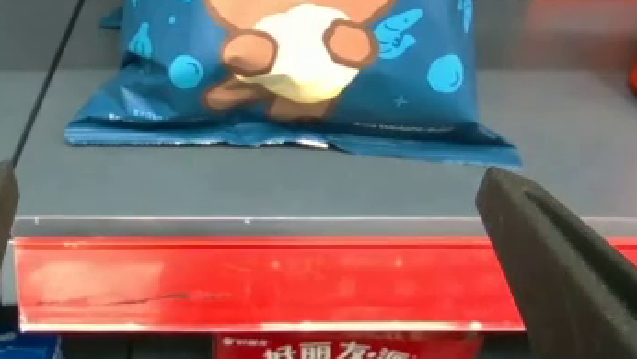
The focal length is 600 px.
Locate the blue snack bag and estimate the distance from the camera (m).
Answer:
(295,10), 0.260 m

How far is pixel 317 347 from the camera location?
0.587m

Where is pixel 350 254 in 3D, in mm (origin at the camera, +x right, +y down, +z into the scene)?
(12, 31, 253)

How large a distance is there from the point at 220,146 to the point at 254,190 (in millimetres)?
39

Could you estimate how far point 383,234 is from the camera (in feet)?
0.865

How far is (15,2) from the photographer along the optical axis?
0.411 m

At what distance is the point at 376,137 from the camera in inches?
12.22

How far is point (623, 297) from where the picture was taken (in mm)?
99

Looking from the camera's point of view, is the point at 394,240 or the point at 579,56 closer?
the point at 394,240

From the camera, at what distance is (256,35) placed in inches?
10.19

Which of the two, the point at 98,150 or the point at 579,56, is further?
the point at 579,56

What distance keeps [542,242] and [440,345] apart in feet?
1.719

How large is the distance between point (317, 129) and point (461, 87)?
6.9cm

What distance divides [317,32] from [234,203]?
0.268 feet

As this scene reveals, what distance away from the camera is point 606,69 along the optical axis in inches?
15.71

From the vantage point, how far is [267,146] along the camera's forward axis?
30.0 cm

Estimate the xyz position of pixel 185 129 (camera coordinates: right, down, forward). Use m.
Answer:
(-0.066, -0.025, 0.291)

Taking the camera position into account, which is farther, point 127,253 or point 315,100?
point 315,100
